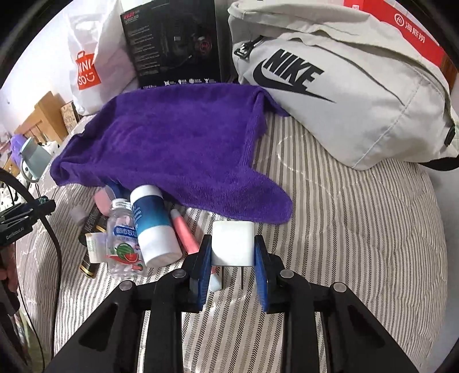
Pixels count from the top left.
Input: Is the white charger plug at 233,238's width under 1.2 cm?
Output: No
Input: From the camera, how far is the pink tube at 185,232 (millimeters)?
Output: 152 mm
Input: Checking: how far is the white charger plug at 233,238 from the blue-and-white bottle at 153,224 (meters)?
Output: 0.078 m
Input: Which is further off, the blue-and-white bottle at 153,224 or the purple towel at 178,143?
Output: The purple towel
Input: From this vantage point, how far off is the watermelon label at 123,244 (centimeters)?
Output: 13.4 cm
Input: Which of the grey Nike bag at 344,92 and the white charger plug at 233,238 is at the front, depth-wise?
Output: The white charger plug
